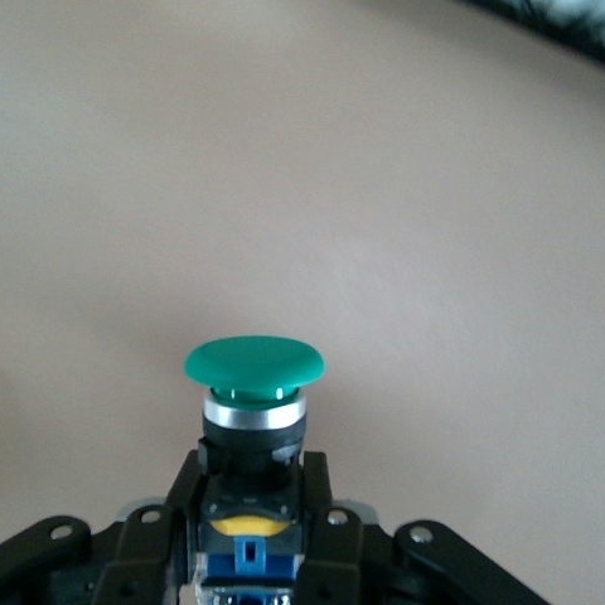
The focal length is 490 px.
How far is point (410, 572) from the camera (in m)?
0.103
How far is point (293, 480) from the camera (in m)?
0.134
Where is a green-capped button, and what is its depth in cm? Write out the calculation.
Position in the image: (251, 371)
Edges: (185, 371), (323, 371)
Span in the image = 323 - 185 = 138 px
Physical span ≈ 3.9 cm
Distance from the camera = focal length × physical span / span in the image = 490 × 3.9 / 138 = 13.8 cm
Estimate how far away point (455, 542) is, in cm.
10.7
